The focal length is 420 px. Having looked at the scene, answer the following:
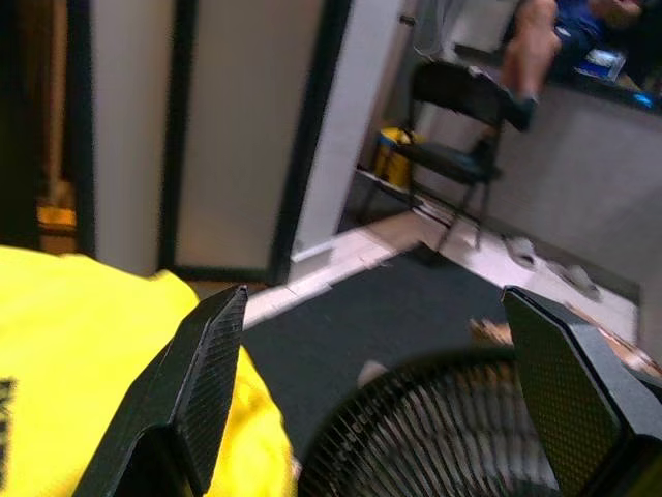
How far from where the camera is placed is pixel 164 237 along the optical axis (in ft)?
3.508

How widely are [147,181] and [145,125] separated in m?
0.131

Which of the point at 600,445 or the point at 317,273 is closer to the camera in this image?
the point at 600,445

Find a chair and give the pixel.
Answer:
(455, 114)

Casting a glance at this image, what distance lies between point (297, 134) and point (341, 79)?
0.577ft

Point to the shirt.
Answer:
[93,352]

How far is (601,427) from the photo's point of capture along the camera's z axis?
0.070 m

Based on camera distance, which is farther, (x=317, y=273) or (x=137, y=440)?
(x=317, y=273)

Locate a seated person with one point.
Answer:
(560, 41)

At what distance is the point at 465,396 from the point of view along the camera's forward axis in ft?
0.888

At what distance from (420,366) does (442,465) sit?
0.064 m

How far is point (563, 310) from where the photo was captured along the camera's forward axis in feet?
0.307

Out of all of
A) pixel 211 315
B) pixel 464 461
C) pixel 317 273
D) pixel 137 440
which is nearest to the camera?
pixel 137 440

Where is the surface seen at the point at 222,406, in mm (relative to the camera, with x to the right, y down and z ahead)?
(-24, 35, 91)

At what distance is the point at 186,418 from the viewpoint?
0.229ft

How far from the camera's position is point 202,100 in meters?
0.935

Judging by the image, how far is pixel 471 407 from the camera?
26.9 cm

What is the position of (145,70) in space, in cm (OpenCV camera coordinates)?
(-37.0, -34.3, 82.7)

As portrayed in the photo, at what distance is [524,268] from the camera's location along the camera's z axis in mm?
1884
